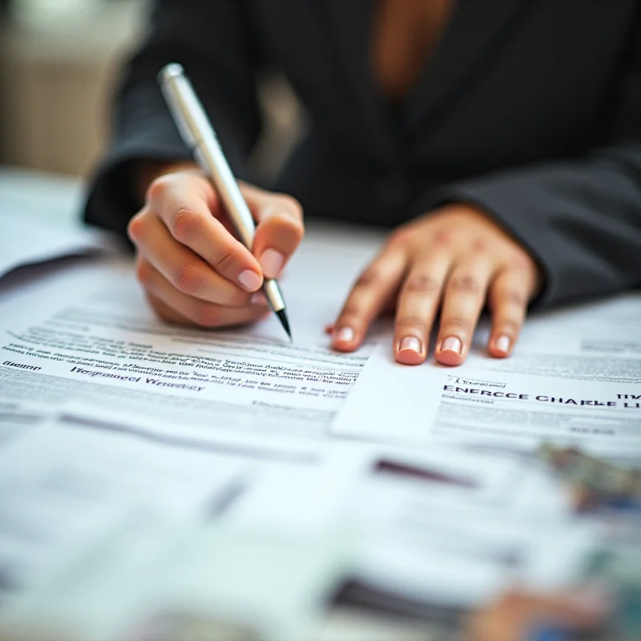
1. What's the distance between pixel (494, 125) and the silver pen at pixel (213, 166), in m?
about 0.207 m
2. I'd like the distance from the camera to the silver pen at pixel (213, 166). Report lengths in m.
about 0.458 m
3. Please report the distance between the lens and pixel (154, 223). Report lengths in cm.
about 44.7 cm
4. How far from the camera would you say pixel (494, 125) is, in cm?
about 60.2 cm
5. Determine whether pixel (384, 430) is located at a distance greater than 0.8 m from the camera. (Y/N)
N
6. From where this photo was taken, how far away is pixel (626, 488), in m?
about 0.336 m
